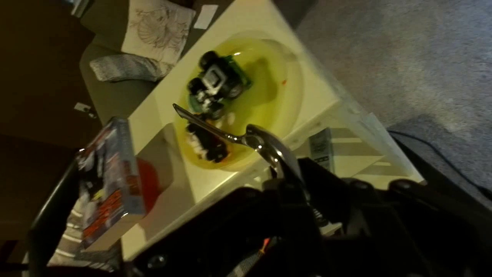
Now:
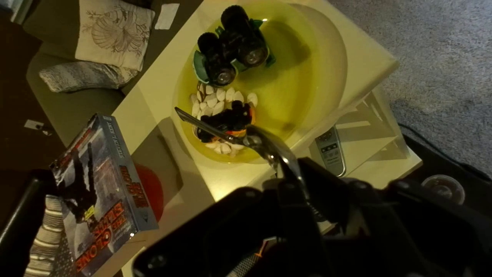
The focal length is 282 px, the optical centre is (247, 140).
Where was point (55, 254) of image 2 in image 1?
hidden
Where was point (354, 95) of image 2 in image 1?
[304, 125]
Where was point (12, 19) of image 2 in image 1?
[73, 12]
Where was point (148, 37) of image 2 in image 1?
[187, 35]
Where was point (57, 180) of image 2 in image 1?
[80, 165]
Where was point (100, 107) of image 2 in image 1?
[137, 98]
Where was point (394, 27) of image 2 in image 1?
[427, 40]
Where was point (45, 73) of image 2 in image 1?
[94, 63]
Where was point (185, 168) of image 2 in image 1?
[176, 167]
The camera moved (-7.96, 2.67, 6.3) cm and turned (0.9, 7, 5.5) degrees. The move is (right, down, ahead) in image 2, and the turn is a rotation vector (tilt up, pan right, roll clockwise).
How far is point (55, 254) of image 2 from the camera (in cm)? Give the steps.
Match in image 1: hidden, so can't triangulate
Depth: about 137.8 cm
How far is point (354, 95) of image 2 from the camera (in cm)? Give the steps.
Match in image 1: (304, 125)
Lens distortion: small
Without the rotation = (304, 125) rotated by (-0.9, -7, -5.5) degrees = (267, 126)
Parallax in x = 267 - 354 = -87 px
Pixels from centre = 267 - 247 = 20 px
Depth = (focal length * move right - pixels from centre * move ahead) / parallax = (282 * (-7.96) - 20 * 6.3) / (-87) = (-2244.72 - 126) / (-87) = -2370.72 / (-87) = 27.2 cm
